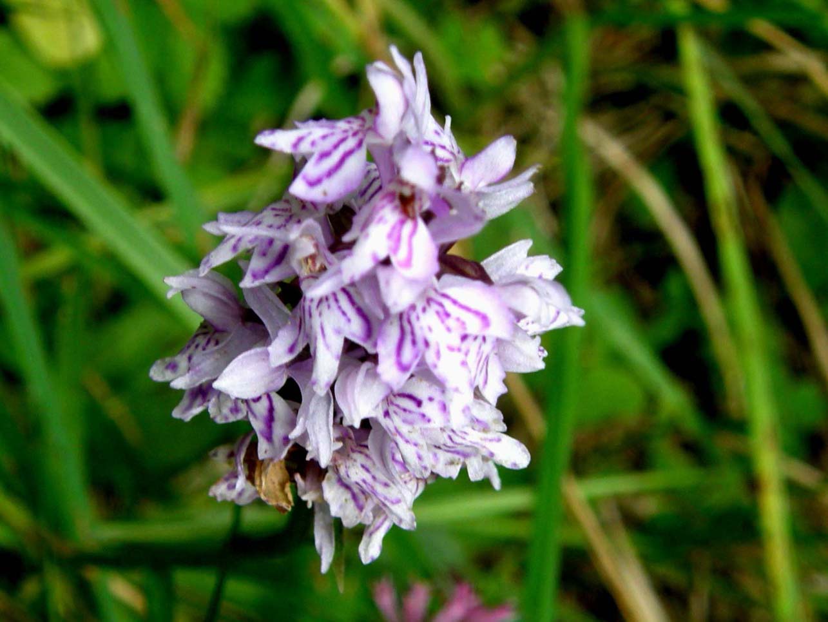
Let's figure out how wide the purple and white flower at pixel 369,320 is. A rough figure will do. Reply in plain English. Side to side, the width of the purple and white flower at pixel 369,320 is about 3 cm.
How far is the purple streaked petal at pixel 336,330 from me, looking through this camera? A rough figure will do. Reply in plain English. The range from the camera to the purple streaked petal at pixel 336,330 is 10 cm.
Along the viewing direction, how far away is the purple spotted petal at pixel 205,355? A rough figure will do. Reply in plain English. From the viewpoint of this photo, the purple spotted petal at pixel 205,355 is 12 cm away.
